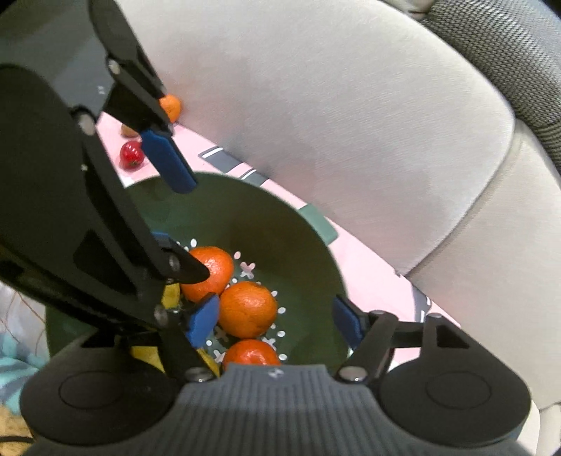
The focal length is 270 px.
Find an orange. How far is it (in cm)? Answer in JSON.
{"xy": [248, 306], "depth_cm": 18.1}
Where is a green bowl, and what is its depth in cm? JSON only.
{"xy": [273, 246], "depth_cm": 20.8}
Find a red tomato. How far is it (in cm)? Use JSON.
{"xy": [131, 151], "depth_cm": 23.9}
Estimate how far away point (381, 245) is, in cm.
30.8
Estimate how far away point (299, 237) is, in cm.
18.9
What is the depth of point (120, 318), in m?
0.064
